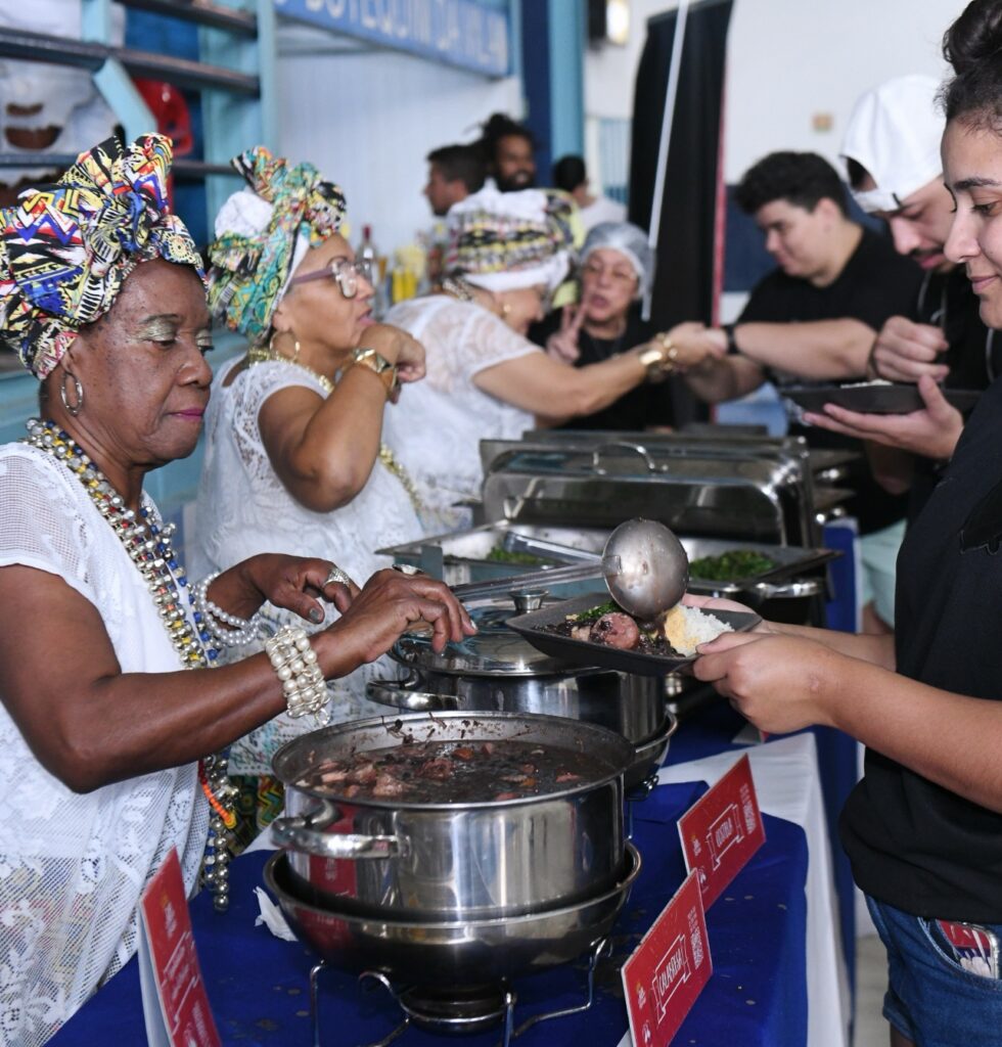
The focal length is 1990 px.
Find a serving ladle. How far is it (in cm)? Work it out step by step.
Position in the image: (622, 570)
Edges: (452, 589), (687, 563)
Apparent span = √((687 − 452)² + (589 − 563)²) = 236 px
Actual span ≈ 24.4 cm
Distance = focal length × actual span ÷ apparent span = 1990 × 24.4 ÷ 236 = 205.7 cm
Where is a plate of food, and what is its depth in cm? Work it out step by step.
Position in the image: (625, 635)
Edges: (508, 626), (757, 624)
Apparent span = √((757 − 508)² + (626 − 624)²) = 249 px
Actual span ≈ 24.6 cm
Distance = focal length × actual span ÷ apparent span = 1990 × 24.6 ÷ 249 = 196.6 cm
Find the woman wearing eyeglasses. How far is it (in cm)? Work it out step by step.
Position in the image: (300, 403)
Edges: (268, 770), (284, 163)
Apparent span = √((284 − 268)² + (770 − 163)²) = 607 px
Actual span ≈ 82.1 cm
Distance = focal length × actual span ÷ apparent span = 1990 × 82.1 ÷ 607 = 269.2 cm
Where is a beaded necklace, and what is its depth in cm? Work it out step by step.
Position in the image: (171, 610)
Edges: (49, 422), (225, 908)
Apparent span = √((225 − 49)² + (908 − 422)²) = 517 px
Actual span ≈ 52.5 cm
Distance = focal length × actual span ÷ apparent span = 1990 × 52.5 ÷ 517 = 202.1 cm
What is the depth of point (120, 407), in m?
1.969
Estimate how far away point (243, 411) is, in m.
2.669
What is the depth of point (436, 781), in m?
1.725
